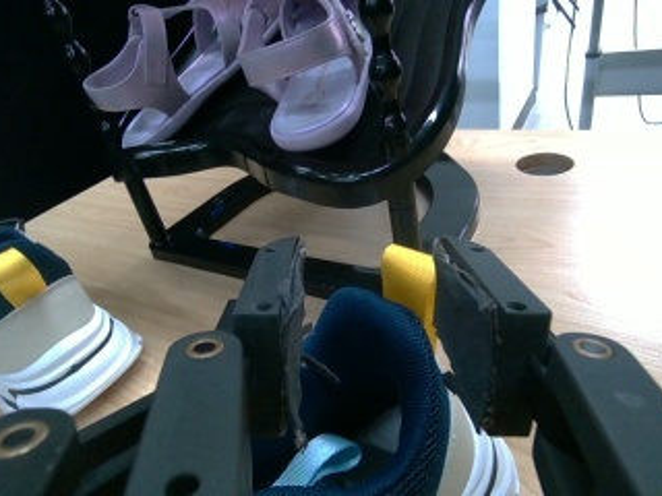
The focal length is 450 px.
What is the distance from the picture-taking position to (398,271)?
0.469ft

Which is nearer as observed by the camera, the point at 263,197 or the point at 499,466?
the point at 499,466

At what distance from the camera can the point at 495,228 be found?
0.345 m

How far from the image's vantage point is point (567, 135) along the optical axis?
456 millimetres

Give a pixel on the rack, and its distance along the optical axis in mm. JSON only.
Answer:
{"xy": [329, 176], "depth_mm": 239}

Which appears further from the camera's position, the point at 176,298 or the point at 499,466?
the point at 176,298

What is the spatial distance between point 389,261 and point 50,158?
1.184 metres

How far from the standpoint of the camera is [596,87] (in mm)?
1486

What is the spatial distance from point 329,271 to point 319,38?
16.2 centimetres

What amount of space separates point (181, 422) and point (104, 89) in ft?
0.998

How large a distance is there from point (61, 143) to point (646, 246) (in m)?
1.214

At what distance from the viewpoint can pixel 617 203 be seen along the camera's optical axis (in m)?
0.341

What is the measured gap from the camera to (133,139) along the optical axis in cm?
32.9

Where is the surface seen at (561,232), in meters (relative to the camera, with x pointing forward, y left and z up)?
(0.326, -0.168, 0.011)

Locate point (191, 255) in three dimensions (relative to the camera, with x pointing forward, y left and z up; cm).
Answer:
(38.0, 11.8, -0.6)

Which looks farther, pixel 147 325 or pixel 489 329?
pixel 147 325

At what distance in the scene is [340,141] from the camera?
246 mm

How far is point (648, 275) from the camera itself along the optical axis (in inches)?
10.74
